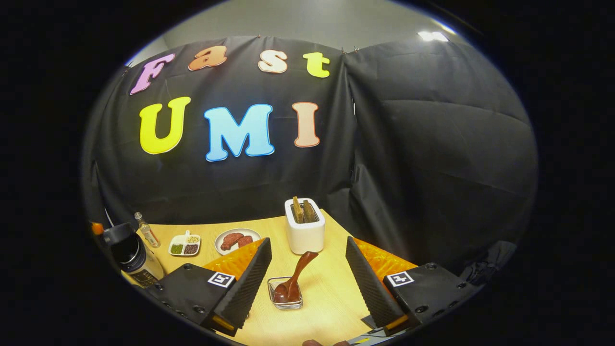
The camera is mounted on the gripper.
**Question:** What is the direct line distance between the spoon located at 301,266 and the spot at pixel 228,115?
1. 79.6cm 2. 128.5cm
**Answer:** 1

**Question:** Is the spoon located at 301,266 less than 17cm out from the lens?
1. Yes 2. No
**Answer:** 2

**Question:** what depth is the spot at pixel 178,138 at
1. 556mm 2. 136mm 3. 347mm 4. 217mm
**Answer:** 1

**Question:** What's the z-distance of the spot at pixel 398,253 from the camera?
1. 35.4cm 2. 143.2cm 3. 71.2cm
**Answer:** 3

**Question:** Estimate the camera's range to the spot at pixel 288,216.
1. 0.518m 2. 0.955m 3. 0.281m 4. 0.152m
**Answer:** 1

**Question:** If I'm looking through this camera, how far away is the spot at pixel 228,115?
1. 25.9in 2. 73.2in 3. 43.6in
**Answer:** 1

